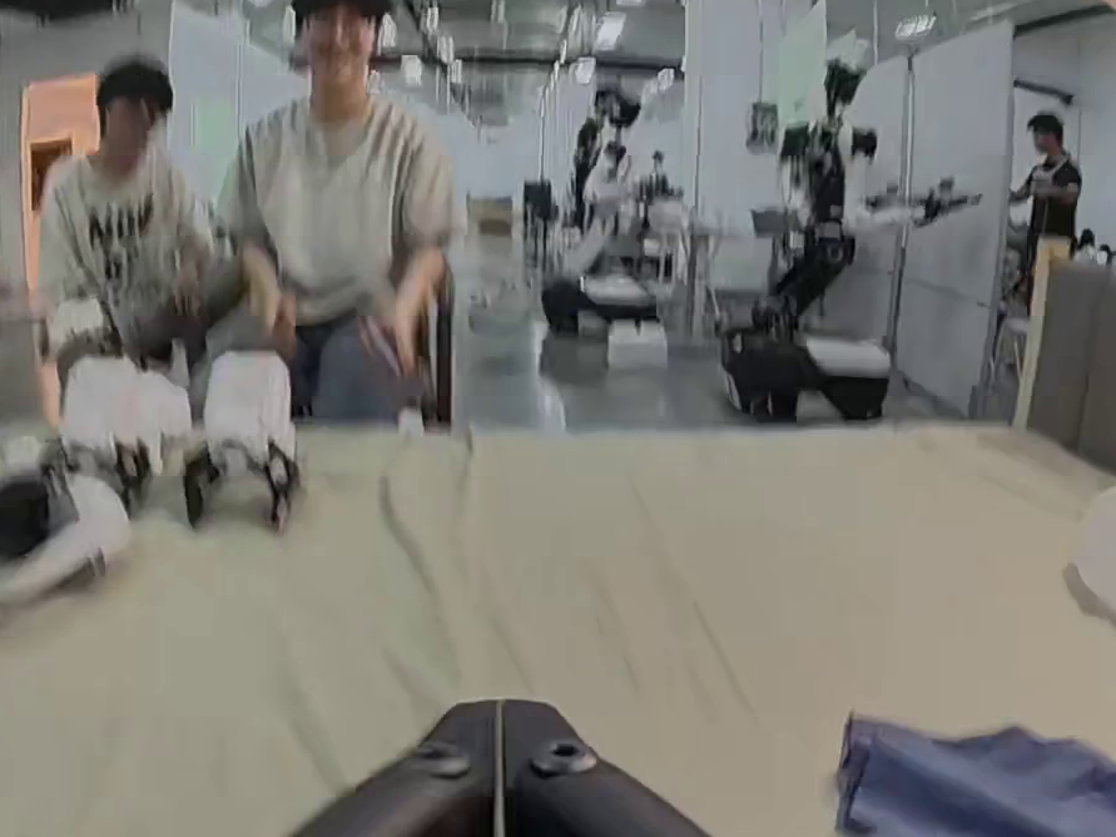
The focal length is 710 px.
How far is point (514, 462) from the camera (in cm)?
101.8
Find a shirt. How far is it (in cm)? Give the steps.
Pixel: (341, 206)
Endpoints: (264, 249), (426, 126)
Size in the image = √((426 − 264)² + (249 − 126)²) = 203 px
Physical size ≈ 45.1 cm
Distance = focal length × physical size / size in the image = 710 × 45.1 / 203 = 157.7 cm
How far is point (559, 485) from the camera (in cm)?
93.5
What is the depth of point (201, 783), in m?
0.404
